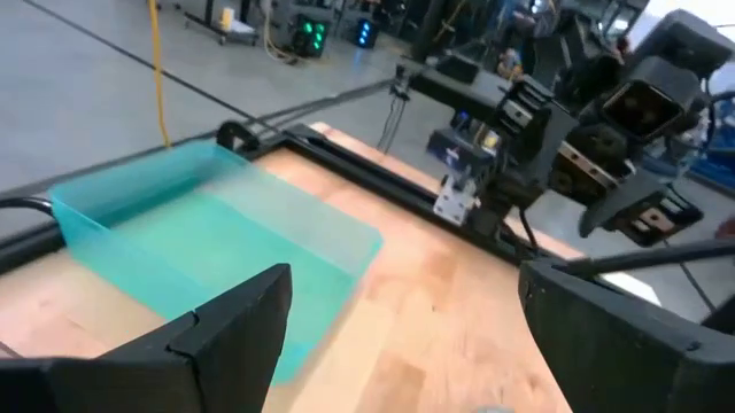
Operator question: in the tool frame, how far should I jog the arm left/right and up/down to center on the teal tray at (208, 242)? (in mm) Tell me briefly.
Shift 190 millimeters to the left and 118 millimeters down.
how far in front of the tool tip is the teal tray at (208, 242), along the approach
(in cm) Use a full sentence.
The along-axis distance from the fingertips to the teal tray at (208, 242) works out to 27.7 centimeters.
